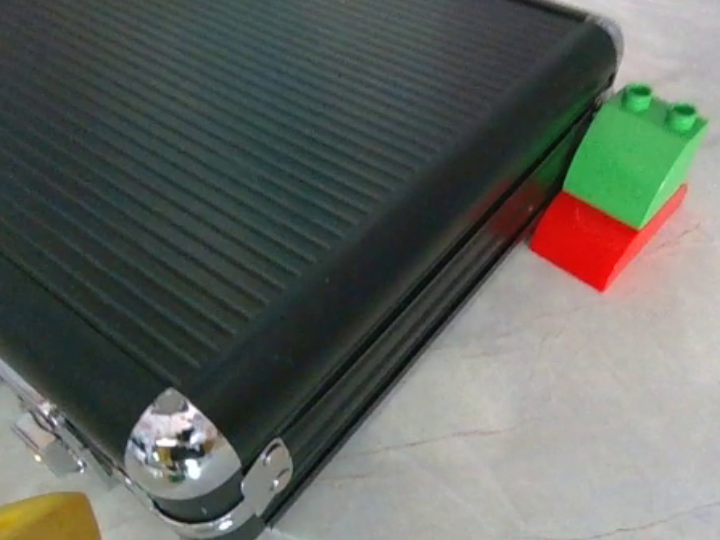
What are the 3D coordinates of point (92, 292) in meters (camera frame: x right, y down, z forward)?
(-0.058, 0.005, 0.142)

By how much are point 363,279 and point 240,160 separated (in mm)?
52

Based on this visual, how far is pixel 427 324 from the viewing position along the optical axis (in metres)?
0.184

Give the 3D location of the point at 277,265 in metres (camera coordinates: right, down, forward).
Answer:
(-0.018, -0.001, 0.145)

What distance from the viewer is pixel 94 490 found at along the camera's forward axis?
0.588 feet

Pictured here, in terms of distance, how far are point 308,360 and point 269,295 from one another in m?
0.017

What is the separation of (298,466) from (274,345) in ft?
0.132

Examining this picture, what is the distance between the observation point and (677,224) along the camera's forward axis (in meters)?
0.241

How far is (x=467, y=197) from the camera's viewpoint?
165mm

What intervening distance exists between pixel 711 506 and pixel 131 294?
162 millimetres

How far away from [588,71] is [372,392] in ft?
0.404

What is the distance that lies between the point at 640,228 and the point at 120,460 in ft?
0.571

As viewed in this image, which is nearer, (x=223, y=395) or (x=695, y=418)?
(x=223, y=395)

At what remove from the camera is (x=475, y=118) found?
18.0cm

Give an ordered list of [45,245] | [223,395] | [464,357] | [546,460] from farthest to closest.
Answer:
[464,357], [546,460], [45,245], [223,395]

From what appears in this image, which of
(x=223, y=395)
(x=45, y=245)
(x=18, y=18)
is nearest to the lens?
(x=223, y=395)

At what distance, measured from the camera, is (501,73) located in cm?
19.5

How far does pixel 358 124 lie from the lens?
17.9cm

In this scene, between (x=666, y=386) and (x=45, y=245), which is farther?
(x=666, y=386)

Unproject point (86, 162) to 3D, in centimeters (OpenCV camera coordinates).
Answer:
(-7.2, -2.8, 17.3)

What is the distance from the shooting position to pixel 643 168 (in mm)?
205

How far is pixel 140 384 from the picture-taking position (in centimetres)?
12.7

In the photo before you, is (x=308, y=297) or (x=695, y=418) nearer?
(x=308, y=297)
